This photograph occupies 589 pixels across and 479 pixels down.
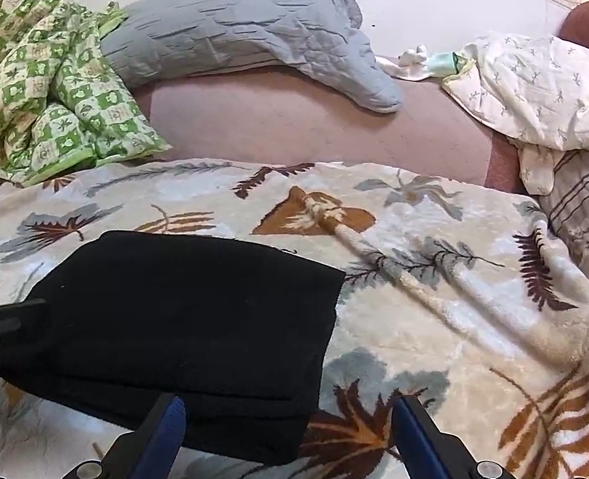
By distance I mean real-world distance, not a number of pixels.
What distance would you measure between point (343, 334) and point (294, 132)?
0.437m

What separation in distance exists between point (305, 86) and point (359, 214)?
291 millimetres

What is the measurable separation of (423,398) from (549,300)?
6.14 inches

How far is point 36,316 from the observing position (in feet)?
0.389

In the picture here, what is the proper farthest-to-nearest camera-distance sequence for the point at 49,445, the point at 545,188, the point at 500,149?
the point at 500,149 > the point at 545,188 > the point at 49,445

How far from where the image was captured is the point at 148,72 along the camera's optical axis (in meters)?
0.585

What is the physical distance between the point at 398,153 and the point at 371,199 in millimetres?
177

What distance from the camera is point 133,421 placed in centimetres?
16.1

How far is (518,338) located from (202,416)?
237mm

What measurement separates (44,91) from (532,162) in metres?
0.864

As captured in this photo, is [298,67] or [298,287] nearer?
[298,287]

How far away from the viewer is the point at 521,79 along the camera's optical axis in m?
0.498

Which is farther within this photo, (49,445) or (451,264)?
(451,264)

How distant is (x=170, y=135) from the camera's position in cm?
63.1

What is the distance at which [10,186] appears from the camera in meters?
0.501

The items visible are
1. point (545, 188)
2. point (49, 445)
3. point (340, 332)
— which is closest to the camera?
point (49, 445)

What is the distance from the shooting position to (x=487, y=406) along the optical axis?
190 mm

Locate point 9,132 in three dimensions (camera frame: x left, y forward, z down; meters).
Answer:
(0.519, 0.493, -0.230)

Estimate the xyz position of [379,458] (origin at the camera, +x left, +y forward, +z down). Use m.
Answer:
(-0.047, 0.163, 0.115)

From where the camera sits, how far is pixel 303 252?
343mm

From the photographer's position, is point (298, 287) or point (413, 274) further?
point (413, 274)

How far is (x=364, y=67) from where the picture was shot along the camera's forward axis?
0.518 meters

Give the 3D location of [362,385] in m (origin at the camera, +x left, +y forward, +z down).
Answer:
(-0.043, 0.208, 0.090)
